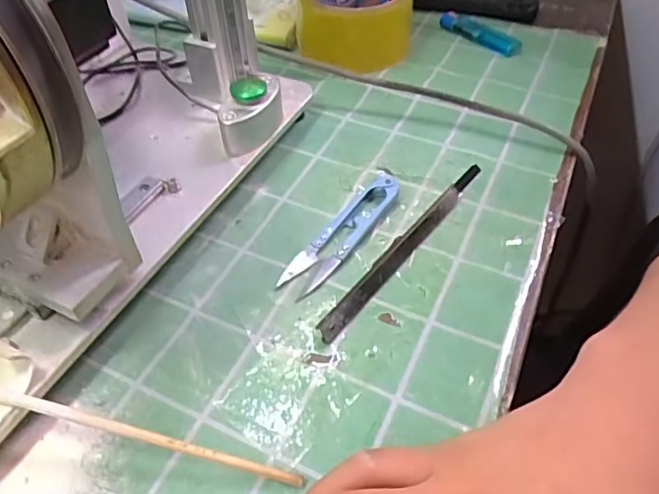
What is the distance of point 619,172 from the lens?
0.644 m

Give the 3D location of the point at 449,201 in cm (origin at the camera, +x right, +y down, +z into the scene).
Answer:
(7.4, -2.8, 33.3)

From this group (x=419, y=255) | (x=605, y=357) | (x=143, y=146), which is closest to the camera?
(x=605, y=357)

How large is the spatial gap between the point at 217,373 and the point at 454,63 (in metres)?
0.326

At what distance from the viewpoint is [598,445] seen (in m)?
0.184

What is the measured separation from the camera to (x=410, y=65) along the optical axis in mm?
447

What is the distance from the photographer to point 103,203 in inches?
9.11

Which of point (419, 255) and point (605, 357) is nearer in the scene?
point (605, 357)

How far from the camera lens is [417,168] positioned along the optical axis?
1.188 feet

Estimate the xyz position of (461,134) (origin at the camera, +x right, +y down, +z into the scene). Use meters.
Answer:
(0.094, -0.080, 0.383)

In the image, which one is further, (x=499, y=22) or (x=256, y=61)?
(x=499, y=22)

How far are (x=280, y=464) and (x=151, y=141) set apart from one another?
225 mm

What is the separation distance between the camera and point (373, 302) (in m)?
0.289

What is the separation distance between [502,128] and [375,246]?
0.486 ft

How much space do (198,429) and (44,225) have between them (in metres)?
0.120

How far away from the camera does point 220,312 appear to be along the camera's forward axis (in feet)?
0.950

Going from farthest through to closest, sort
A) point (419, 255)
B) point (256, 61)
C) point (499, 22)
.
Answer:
point (499, 22) → point (256, 61) → point (419, 255)

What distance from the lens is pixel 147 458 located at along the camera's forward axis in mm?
236

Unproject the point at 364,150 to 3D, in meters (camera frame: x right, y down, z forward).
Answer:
(0.025, -0.068, 0.379)

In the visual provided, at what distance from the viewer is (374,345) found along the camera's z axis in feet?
0.893

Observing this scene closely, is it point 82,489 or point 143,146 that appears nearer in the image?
point 82,489

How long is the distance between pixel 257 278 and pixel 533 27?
1.205 ft

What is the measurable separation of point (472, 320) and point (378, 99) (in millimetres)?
205
